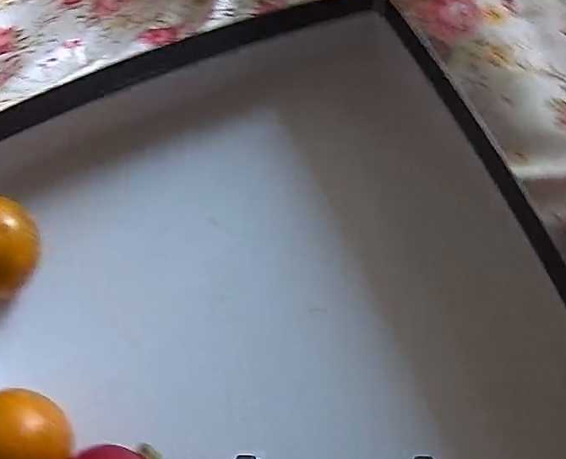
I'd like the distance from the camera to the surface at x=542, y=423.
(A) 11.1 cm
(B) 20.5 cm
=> B
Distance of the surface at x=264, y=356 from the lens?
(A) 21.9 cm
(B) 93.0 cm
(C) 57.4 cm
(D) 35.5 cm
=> A
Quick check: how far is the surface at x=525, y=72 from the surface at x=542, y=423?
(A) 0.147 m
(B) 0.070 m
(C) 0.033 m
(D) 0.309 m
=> A
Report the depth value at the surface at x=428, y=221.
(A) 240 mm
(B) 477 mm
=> A
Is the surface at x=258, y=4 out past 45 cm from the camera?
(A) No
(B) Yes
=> A
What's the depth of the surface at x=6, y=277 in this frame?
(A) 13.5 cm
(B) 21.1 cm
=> B
